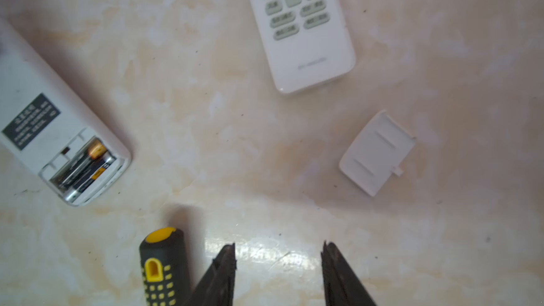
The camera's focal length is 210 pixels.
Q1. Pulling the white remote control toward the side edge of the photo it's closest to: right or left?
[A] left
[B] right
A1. [A] left

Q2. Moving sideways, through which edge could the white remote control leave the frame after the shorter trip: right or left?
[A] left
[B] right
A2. [A] left

